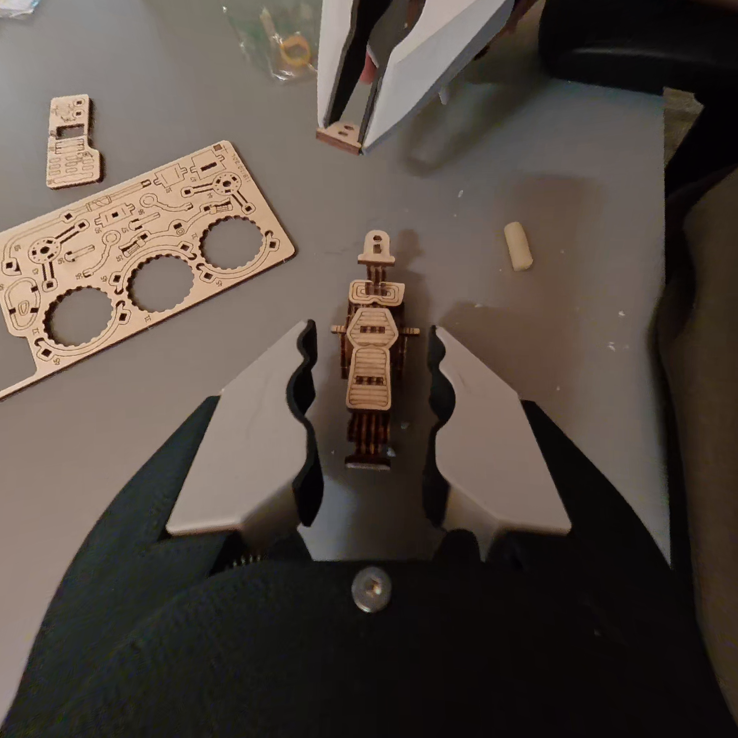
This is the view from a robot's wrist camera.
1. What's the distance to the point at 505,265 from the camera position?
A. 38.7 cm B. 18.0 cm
B
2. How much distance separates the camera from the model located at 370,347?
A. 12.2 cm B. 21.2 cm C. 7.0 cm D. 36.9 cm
A
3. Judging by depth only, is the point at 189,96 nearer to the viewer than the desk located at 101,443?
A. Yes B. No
B
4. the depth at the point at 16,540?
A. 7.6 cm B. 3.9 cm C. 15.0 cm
C
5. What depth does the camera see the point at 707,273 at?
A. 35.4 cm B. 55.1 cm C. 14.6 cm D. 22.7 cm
C
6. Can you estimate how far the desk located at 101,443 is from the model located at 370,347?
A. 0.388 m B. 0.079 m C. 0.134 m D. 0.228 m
C
